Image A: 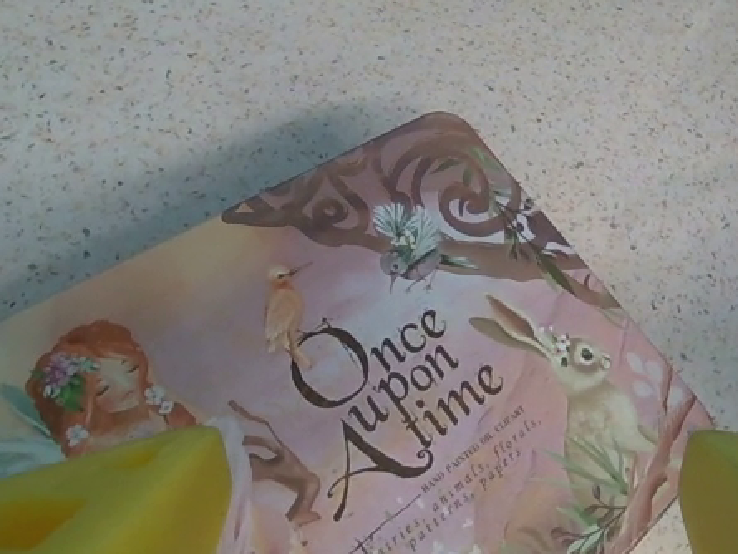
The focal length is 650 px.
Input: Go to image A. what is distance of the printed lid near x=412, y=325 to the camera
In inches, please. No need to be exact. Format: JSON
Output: {"estimate_in": 9}
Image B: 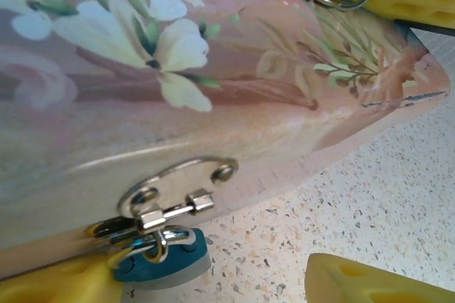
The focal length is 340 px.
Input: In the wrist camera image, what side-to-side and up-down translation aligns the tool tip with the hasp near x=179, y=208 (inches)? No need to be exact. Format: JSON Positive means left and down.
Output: {"left_in": 0, "down_in": -1}
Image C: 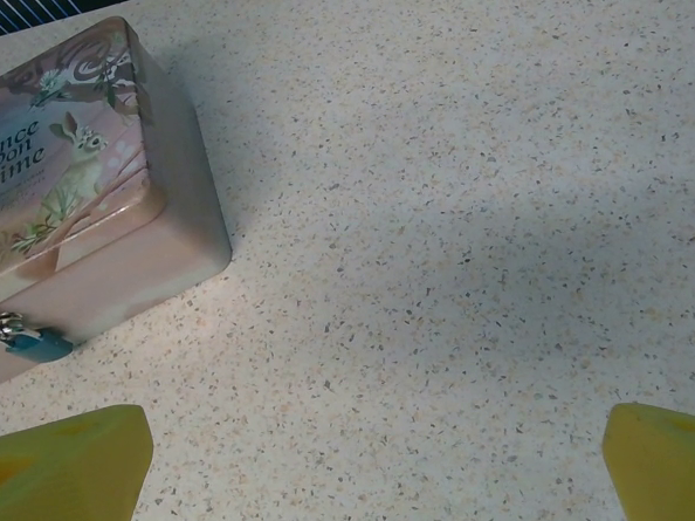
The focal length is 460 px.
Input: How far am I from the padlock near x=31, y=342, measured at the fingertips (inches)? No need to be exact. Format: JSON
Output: {"estimate_in": 10}
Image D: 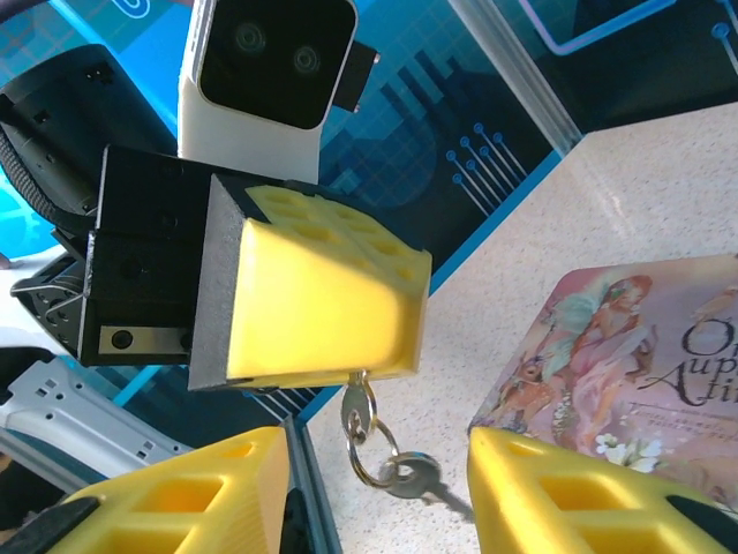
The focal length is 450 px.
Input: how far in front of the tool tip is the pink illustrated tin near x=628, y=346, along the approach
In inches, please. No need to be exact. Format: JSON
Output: {"estimate_in": 7}
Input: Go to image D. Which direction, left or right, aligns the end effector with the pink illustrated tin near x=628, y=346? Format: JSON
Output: {"estimate": "right"}
